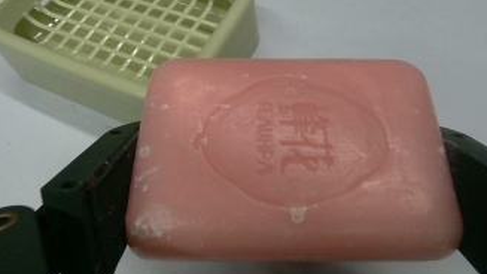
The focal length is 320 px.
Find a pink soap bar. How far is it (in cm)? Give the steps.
Position in the image: (291, 164)
Edge pixels: (136, 160), (446, 160)
Apparent size = 446 - 136 = 310 px
Actual size ≈ 7.2 cm
Depth = focal length * actual size / apparent size = 320 * 7.2 / 310 = 7.4 cm
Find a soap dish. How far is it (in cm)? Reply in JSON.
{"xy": [104, 12], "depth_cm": 17.8}
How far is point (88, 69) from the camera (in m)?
0.14
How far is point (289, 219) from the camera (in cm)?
6.8
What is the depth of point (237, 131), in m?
0.08
